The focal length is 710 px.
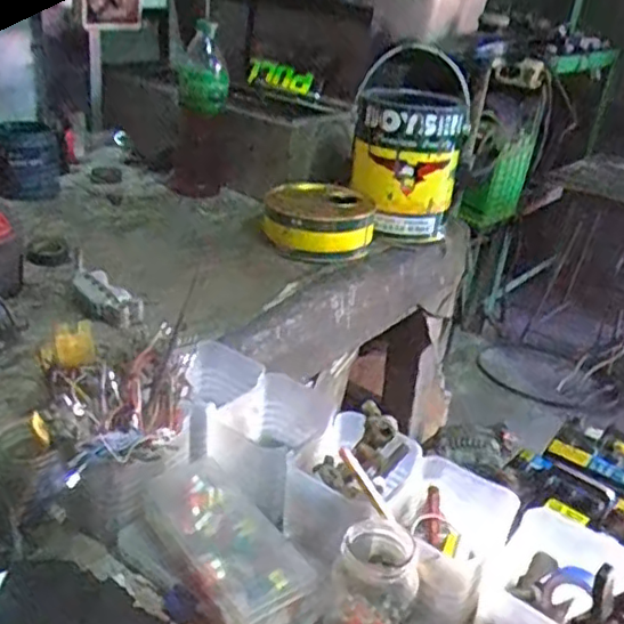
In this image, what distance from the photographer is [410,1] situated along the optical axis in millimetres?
1252

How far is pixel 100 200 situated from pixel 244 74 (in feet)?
1.583

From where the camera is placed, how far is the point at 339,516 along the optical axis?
0.544 m

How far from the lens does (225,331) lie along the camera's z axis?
2.628 ft

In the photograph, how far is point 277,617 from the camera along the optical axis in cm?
51.0

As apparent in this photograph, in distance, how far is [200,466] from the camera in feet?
2.009

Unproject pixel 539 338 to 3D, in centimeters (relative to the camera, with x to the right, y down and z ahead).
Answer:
(65.1, 7.5, 202.4)

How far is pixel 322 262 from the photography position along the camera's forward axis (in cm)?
96.9

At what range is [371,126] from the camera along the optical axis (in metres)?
1.061

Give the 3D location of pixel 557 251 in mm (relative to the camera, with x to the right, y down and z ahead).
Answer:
(701, -173, 2017)

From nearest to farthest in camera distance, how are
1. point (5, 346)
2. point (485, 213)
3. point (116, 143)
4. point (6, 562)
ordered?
point (6, 562), point (5, 346), point (116, 143), point (485, 213)

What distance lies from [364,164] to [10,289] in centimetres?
54.7

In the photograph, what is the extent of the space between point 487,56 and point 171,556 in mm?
1070

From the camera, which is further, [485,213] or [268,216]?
[485,213]

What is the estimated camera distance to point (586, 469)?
1.214m

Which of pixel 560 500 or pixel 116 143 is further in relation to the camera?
pixel 116 143

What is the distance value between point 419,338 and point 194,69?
561 millimetres

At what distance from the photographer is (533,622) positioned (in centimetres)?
47.7

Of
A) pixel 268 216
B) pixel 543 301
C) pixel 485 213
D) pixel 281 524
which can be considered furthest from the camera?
pixel 543 301

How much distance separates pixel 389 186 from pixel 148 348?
1.830ft

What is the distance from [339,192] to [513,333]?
43.17 inches

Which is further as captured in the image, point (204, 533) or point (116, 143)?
point (116, 143)

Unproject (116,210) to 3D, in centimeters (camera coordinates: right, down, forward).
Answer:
(-30.4, -15.8, 110.5)
